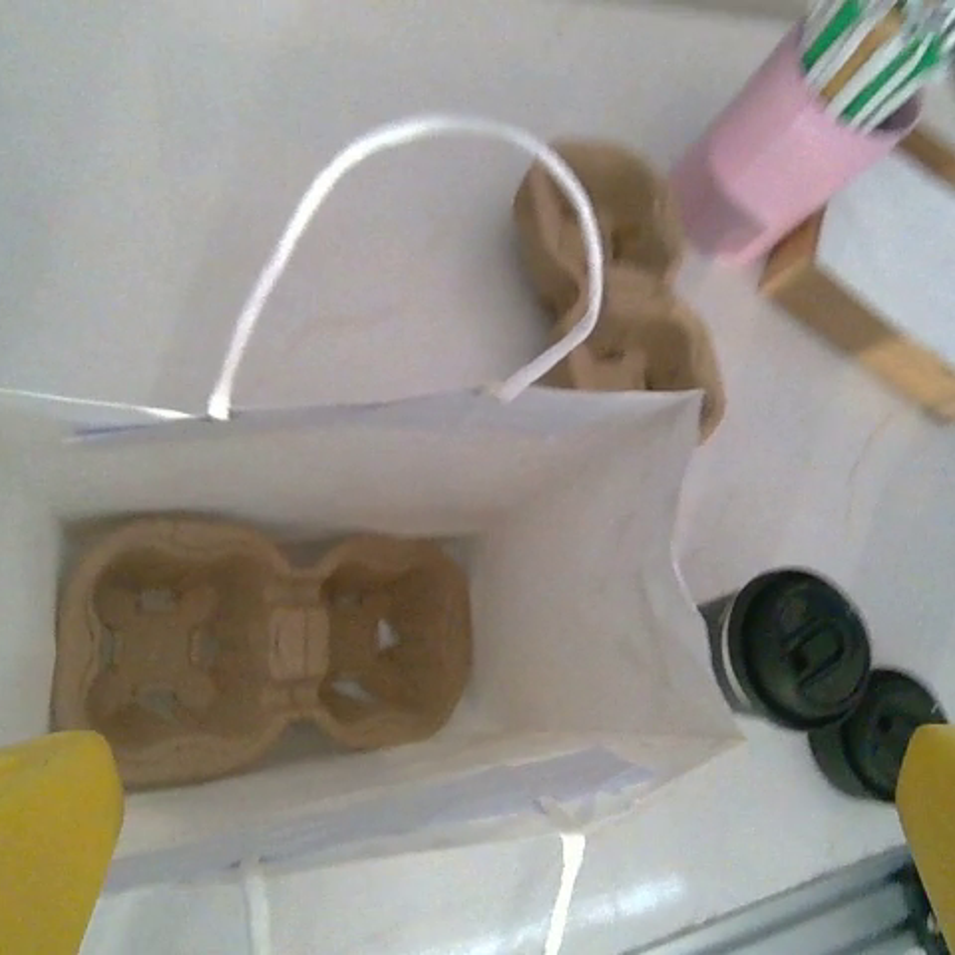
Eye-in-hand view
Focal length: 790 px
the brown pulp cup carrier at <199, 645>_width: 101 mm
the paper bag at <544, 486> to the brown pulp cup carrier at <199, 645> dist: 183 mm
